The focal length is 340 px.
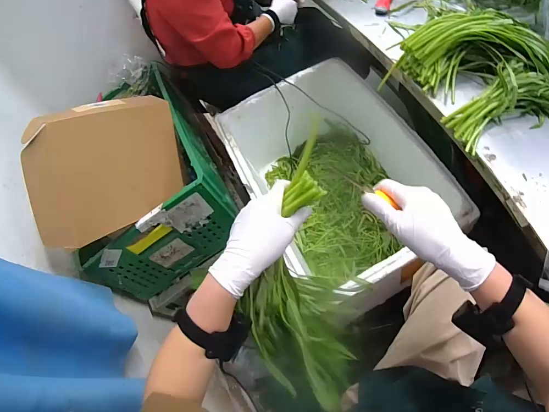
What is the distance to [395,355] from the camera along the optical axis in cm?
49.1

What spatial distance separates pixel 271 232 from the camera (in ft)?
1.29

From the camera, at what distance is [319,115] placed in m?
1.15

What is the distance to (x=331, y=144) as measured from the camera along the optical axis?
120.8 centimetres

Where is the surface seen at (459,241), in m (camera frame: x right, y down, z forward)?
(0.199, 0.036, 0.325)

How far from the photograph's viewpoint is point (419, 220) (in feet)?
1.14

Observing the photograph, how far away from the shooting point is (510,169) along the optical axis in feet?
1.59

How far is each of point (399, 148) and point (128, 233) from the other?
712 millimetres

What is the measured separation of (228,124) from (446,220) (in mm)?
758

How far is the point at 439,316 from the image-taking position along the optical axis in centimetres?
47.0

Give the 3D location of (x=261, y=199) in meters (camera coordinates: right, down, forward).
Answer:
(-0.016, -0.009, 0.428)

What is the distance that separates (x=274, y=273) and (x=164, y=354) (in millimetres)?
188

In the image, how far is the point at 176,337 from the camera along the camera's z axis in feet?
1.24

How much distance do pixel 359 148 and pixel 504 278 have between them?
908 millimetres

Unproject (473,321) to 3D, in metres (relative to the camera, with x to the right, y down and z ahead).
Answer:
(0.234, 0.137, 0.335)

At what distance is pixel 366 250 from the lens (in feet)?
3.22
